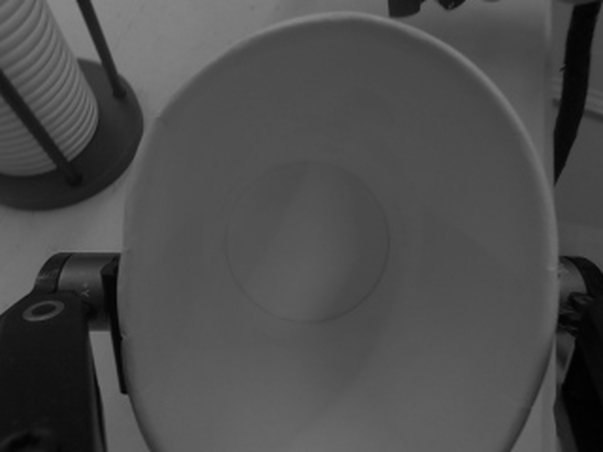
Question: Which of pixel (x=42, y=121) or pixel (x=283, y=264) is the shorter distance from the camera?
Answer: pixel (x=283, y=264)

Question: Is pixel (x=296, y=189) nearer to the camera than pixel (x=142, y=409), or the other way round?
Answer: pixel (x=142, y=409)

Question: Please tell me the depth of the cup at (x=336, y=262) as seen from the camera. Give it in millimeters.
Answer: 120

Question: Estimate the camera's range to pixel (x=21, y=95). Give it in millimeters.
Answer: 173

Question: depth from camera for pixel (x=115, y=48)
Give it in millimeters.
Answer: 279

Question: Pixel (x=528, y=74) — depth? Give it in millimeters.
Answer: 308

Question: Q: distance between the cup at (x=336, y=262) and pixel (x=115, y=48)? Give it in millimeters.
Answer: 253

